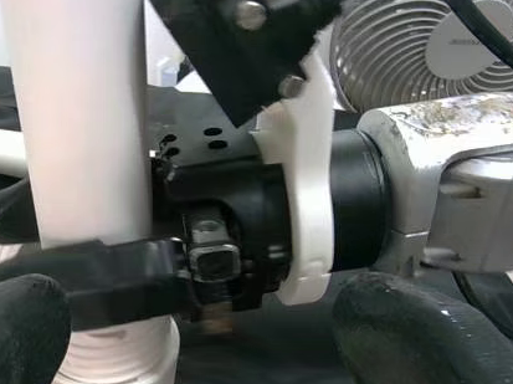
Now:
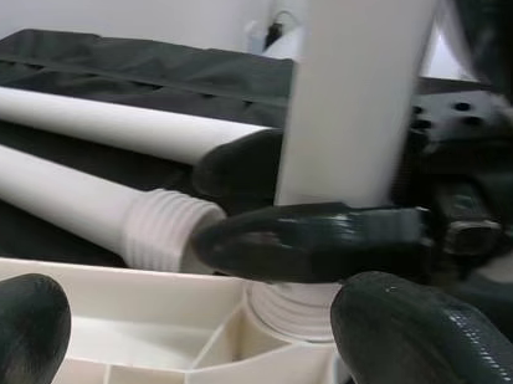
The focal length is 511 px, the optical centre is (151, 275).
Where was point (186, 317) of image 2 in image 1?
hidden
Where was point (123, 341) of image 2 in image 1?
out of view
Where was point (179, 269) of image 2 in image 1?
hidden
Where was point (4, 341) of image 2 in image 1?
on the gripper
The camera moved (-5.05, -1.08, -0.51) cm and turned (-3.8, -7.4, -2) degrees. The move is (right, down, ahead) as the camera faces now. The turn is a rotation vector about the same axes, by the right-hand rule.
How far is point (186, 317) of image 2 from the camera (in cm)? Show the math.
In image 1: hidden, so can't triangulate
Depth by eye ≈ 22.4 cm
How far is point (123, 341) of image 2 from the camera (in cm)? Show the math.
In image 1: out of view, so can't triangulate
Depth by eye ≈ 22.4 cm
